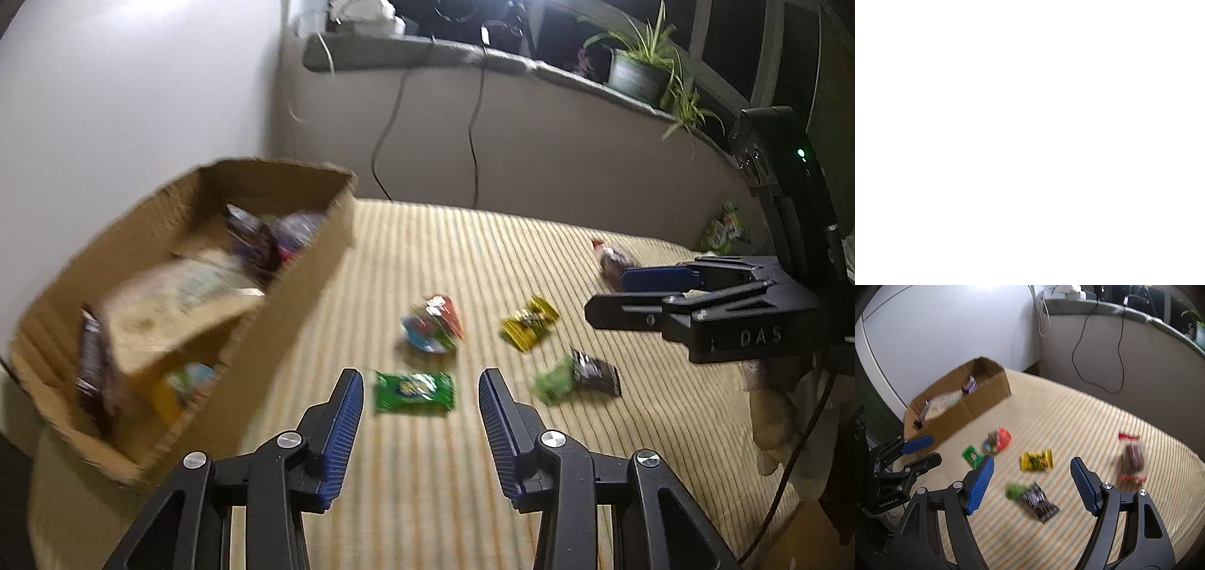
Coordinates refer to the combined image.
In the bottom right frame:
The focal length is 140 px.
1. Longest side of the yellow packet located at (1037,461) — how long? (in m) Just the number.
0.048
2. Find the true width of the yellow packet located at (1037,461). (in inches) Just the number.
1.1
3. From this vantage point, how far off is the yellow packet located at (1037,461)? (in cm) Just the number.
18.2
